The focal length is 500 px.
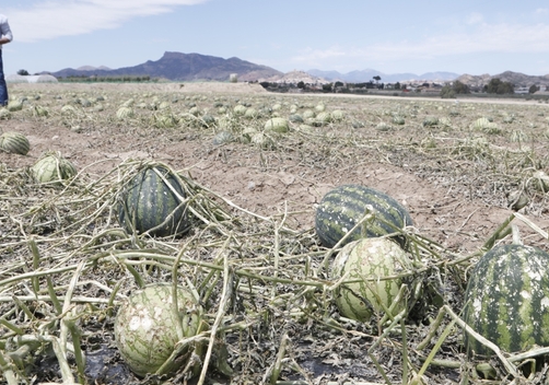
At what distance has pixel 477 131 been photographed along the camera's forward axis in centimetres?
1042

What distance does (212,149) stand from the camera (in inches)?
286

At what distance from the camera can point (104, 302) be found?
224cm

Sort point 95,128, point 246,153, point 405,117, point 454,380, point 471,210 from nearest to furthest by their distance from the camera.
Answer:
1. point 454,380
2. point 471,210
3. point 246,153
4. point 95,128
5. point 405,117

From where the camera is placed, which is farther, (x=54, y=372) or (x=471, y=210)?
(x=471, y=210)

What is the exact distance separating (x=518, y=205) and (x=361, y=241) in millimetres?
2942

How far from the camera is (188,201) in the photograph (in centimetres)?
311

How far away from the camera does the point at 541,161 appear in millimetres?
6107

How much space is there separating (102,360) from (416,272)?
143 cm

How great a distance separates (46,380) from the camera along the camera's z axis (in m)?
2.01

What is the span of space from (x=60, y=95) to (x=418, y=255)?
22.8 m

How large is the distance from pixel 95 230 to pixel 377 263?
2047 mm

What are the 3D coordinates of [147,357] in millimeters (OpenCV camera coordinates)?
(-497, 641, 1969)

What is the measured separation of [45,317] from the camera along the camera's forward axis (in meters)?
2.42

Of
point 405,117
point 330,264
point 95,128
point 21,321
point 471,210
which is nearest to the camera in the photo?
point 21,321

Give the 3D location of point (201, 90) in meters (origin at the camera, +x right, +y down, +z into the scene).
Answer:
(-5.54, -7.80, 38.31)

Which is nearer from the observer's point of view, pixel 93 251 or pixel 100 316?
pixel 100 316

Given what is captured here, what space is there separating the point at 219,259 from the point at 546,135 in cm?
960

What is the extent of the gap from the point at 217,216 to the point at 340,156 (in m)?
3.27

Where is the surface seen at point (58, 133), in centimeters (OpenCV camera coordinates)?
(-385, -104, 898)

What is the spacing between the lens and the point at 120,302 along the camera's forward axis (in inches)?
96.3

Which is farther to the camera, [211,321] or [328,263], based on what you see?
[328,263]

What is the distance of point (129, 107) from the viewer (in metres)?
12.8
